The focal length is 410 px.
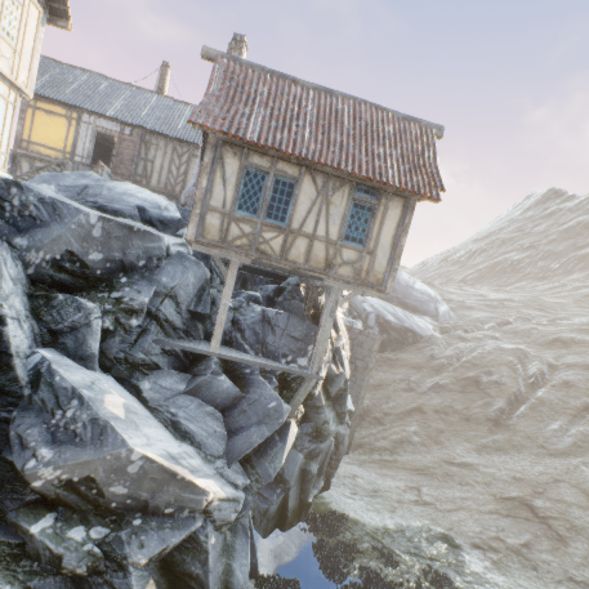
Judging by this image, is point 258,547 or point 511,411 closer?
point 258,547

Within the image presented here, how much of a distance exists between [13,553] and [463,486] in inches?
795

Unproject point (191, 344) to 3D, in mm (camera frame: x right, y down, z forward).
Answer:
(-3218, 1593, 12536)

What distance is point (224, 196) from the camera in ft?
39.5

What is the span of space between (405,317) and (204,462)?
3386 centimetres

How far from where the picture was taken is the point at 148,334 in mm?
11782

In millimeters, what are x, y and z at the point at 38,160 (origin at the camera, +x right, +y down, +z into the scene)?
(-13577, -6977, 21938)

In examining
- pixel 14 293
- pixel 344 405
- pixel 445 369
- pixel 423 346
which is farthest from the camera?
pixel 423 346

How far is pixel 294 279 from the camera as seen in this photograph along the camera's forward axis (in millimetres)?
17453

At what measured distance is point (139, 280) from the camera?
1185 cm

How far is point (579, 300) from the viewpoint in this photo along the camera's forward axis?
60.7 meters

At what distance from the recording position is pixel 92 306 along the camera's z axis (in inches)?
403

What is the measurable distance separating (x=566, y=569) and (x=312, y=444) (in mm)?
10752

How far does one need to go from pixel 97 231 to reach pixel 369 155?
8.13 m

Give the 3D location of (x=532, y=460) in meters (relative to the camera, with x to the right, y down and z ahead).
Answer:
(13.57, 9.57, 23.41)

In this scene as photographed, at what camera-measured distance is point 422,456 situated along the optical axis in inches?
958

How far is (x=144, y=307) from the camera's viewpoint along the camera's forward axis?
1162cm

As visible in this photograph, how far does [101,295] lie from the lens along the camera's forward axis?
11.1 metres

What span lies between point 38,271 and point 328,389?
11.0 metres

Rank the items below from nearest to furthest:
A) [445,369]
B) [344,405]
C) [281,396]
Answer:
[281,396], [344,405], [445,369]

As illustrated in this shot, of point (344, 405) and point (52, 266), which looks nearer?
point (52, 266)

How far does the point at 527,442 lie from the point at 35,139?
32915 millimetres

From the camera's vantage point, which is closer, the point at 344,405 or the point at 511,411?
the point at 344,405
